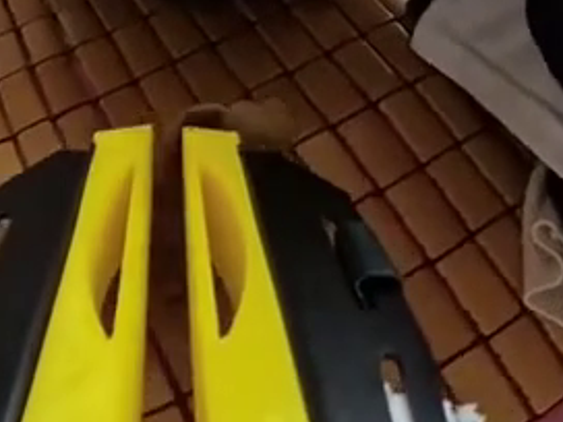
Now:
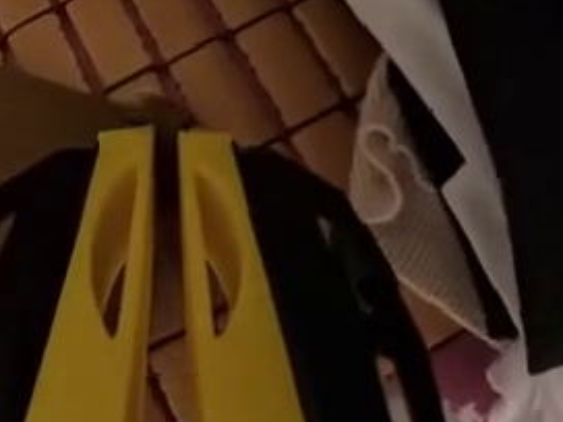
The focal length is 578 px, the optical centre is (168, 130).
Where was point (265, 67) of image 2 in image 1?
[450, 188]
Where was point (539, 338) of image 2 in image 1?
out of view
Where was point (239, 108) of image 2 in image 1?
[434, 221]
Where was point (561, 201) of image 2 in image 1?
out of view
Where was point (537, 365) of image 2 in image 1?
out of view
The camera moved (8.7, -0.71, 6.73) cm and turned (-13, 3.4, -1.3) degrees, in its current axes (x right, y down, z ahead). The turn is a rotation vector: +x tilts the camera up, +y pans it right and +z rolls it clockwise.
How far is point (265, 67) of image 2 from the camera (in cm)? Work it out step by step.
Same point in image 1: (450, 188)
Lens distortion: too large to triangulate
Depth ≈ 20.0 cm
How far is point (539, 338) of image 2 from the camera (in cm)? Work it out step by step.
Same point in image 1: out of view, so can't triangulate
Depth ≈ 10.2 cm
